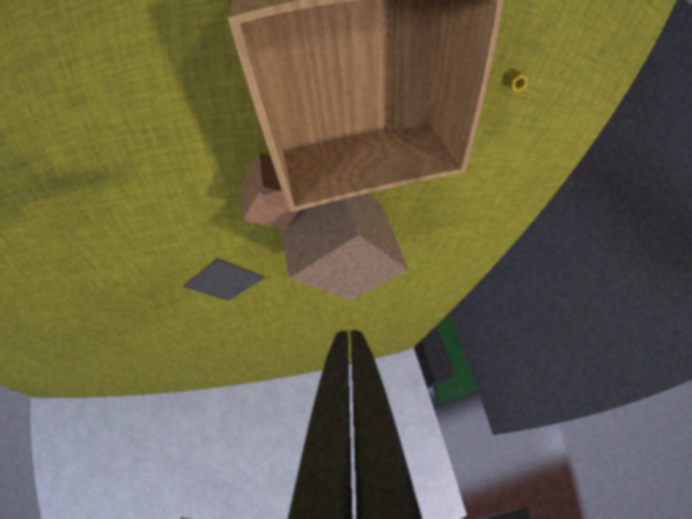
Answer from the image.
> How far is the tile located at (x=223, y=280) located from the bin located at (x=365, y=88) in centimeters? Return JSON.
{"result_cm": 25.8}
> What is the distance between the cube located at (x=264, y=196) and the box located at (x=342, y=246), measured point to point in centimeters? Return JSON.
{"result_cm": 6.3}
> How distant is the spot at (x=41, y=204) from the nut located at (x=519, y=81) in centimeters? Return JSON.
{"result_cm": 40.9}
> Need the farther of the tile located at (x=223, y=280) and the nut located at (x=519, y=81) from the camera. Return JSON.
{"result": "tile"}
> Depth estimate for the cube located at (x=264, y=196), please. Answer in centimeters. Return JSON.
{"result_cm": 20.9}
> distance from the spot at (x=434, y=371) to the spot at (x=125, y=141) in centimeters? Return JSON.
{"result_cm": 179.2}
